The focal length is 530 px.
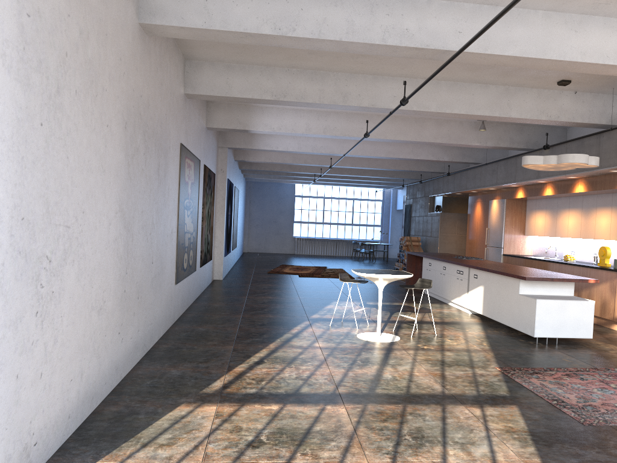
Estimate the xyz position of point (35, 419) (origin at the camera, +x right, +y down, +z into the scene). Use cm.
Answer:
(-177, 106, 320)

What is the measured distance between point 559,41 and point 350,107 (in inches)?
139

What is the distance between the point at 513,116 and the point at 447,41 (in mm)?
3579

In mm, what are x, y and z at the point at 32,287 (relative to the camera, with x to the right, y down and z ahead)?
(-1726, 258, 3088)

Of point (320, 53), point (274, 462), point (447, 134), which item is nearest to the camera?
point (274, 462)

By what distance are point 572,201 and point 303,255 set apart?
16.4 metres

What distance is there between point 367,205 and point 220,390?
2320 centimetres

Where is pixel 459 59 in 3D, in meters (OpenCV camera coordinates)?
(1.41, -2.02, 5.89)

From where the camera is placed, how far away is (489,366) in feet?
20.7

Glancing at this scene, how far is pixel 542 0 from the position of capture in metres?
5.44

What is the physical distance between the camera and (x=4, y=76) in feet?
8.72

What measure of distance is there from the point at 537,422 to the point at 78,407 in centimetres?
367

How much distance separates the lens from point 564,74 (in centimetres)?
790

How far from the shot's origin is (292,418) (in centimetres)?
435

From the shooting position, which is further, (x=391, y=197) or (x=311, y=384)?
(x=391, y=197)

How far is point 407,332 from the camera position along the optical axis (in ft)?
26.7

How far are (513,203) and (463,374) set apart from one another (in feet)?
28.2

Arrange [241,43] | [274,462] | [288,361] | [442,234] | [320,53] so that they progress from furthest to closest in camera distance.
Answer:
[442,234], [320,53], [288,361], [241,43], [274,462]

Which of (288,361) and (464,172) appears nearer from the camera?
(288,361)

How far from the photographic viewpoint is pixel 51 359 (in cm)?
341

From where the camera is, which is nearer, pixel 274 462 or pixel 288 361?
pixel 274 462

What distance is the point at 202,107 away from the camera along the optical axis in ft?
33.5

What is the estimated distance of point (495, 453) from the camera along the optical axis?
3851 mm
